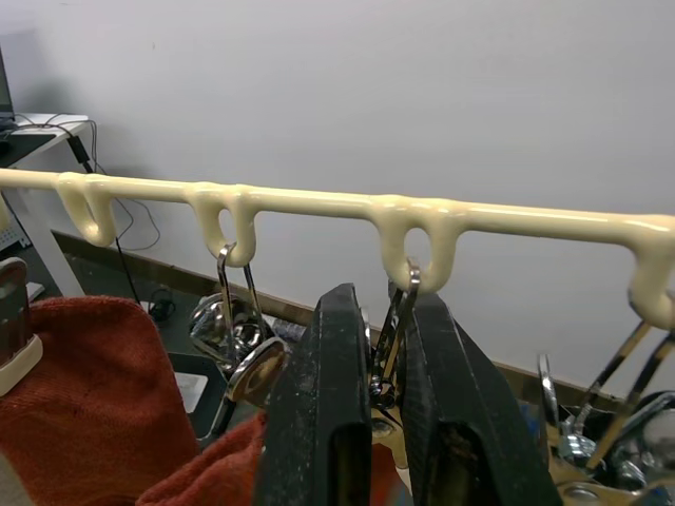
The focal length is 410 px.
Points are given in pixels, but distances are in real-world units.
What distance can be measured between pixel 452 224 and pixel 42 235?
3.617 feet

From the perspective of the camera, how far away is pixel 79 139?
901 mm

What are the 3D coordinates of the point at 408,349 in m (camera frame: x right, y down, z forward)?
(0.013, 0.019, 0.078)

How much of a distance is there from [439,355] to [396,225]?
0.025 meters

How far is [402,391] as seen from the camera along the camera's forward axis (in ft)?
0.264

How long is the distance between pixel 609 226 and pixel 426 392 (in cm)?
4.0

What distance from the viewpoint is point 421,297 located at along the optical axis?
0.080 meters

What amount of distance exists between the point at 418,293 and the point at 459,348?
1.3 centimetres

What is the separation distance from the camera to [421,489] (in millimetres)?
67

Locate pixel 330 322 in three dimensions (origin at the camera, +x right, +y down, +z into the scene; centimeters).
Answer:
(-0.2, 1.3, 7.6)

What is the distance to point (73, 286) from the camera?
0.966 m

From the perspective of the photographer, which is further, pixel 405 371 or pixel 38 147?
pixel 38 147

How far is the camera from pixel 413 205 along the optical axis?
7.5 centimetres

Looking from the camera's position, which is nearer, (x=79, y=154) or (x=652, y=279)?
(x=652, y=279)

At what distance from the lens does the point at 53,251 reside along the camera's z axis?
940 millimetres

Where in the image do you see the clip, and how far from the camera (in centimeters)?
[391, 338], 8.3 centimeters

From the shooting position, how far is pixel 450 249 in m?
0.077
